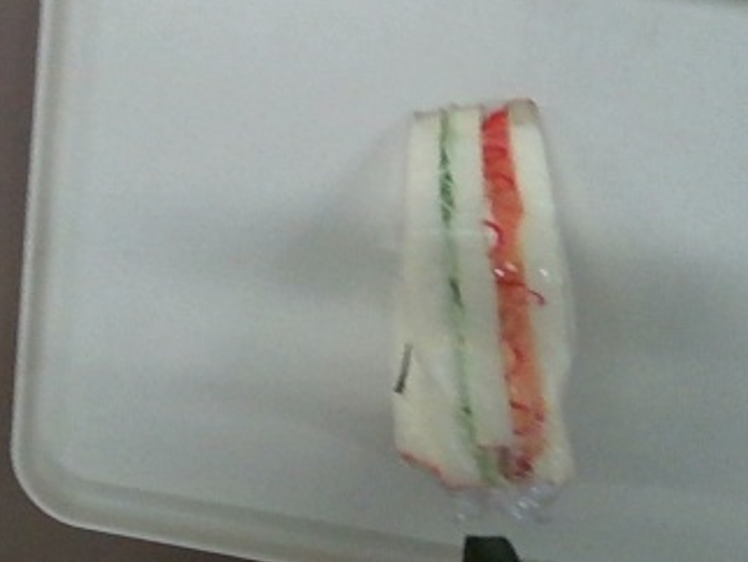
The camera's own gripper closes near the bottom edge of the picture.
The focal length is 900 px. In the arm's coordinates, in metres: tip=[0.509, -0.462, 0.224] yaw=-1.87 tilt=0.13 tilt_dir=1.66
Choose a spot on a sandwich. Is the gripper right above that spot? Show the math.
Sandwich: pixel (479, 298)
Where the gripper would land: (302, 272)
Error right in the image ≈ 0.066 m
Error up in the image ≈ 0.004 m
Image right, in the arm's axes = (cos(yaw), sin(yaw)) = (cos(-1.87), sin(-1.87)) = (-0.295, -0.956)
Image up, in the arm's axes = (-sin(yaw), cos(yaw)) = (0.956, -0.295)
Move = error right × image right + error up × image up = 0.066 × (-0.295, -0.956) + 0.004 × (0.956, -0.295) = (-0.016, -0.064) m
Goal = tip + move = (0.509, -0.462) + (-0.016, -0.064) = (0.493, -0.526) m
Distance to move = √((-0.016)² + (-0.064)²) = 0.066 m
Lined up (within 0.02 m)? 0.066 ≥ 0.02, so no
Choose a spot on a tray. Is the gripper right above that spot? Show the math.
Tray: pixel (219, 200)
Where the gripper would land: (302, 272)
Error right in the image ≈ -0.034 m
Error up in the image ≈ 0.030 m
Image right, in the arm's axes = (cos(yaw), sin(yaw)) = (cos(-1.87), sin(-1.87)) = (-0.295, -0.956)
Image up, in the arm's axes = (-sin(yaw), cos(yaw)) = (0.956, -0.295)
Move = error right × image right + error up × image up = -0.034 × (-0.295, -0.956) + 0.030 × (0.956, -0.295) = (0.039, 0.024) m
Goal = tip + move = (0.509, -0.462) + (0.039, 0.024) = (0.548, -0.438) m
Distance to move = √(0.039² + 0.024²) = 0.046 m
Lined up (within 0.02 m)? 0.046 ≥ 0.02, so no
